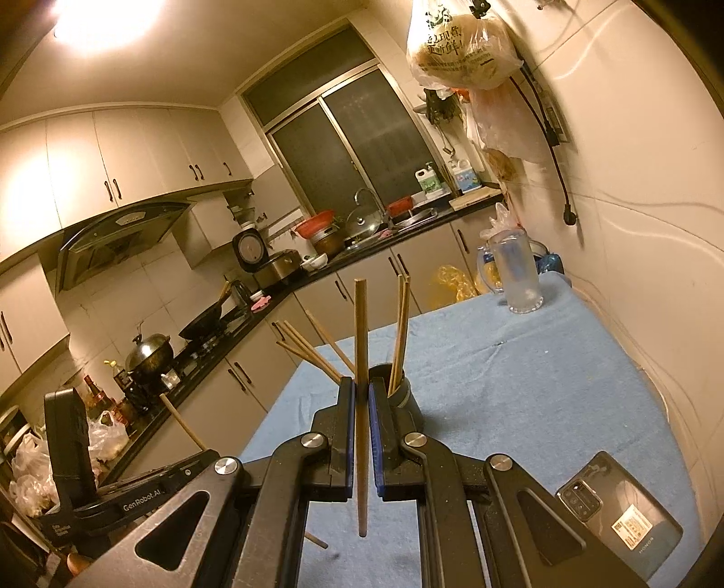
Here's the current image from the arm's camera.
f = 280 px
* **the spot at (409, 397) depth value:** 0.340 m
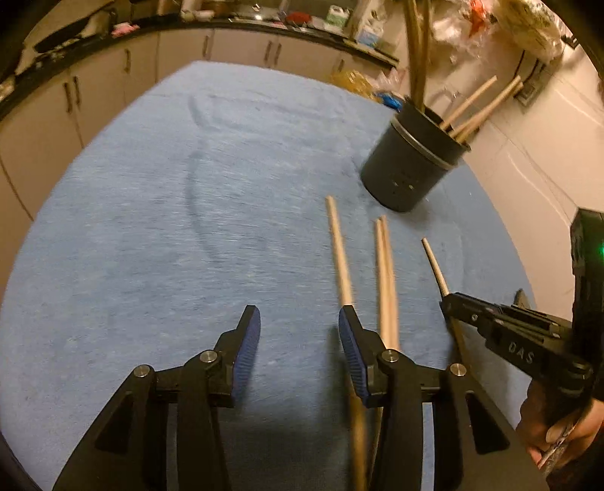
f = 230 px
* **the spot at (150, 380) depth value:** 0.061 m
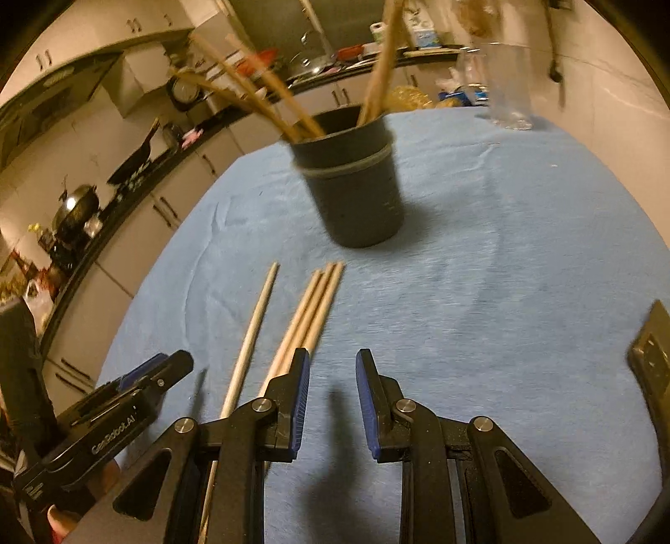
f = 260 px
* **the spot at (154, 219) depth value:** 0.872 m
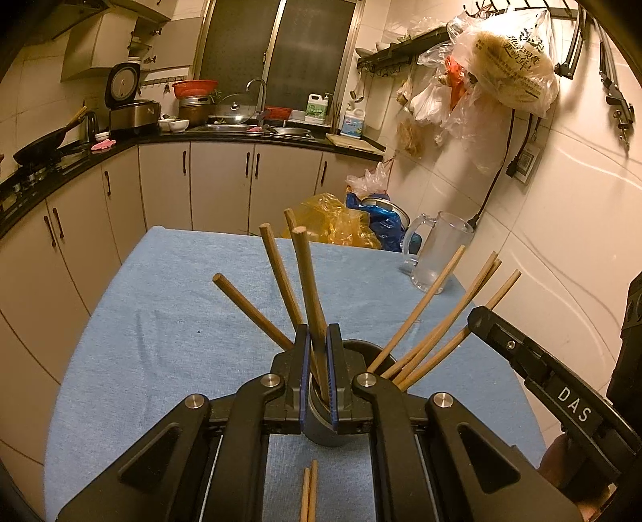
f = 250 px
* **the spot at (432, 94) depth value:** 0.672 m
